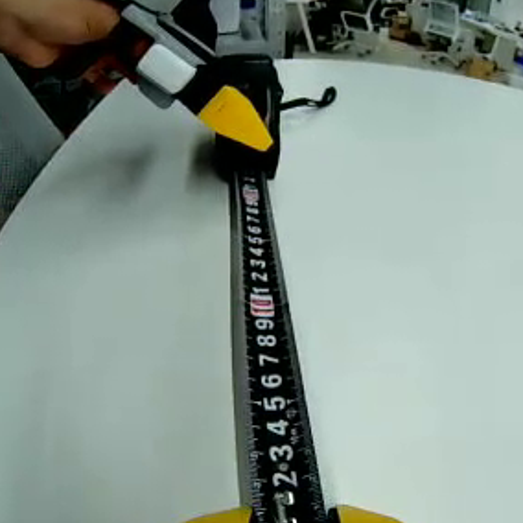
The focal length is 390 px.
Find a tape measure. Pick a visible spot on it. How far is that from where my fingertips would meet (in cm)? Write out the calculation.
Where the fingertips would meet: at (305, 493), depth ≈ 12.5 cm
Tape measure: at (282, 483), depth ≈ 11.4 cm
Ahead = object depth − fingertip depth = 11.4 − 12.5 = -1.1 cm
Right of the fingertips ≈ -0.8 cm
Down from the fingertips ≈ -0.9 cm
Total distance = √(ahead² + right² + down²) = √((-1.1)² + (-0.8)² + (-0.9)²) = 1.6 cm
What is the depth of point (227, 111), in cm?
21.0
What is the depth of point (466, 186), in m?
0.276
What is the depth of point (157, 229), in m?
0.222
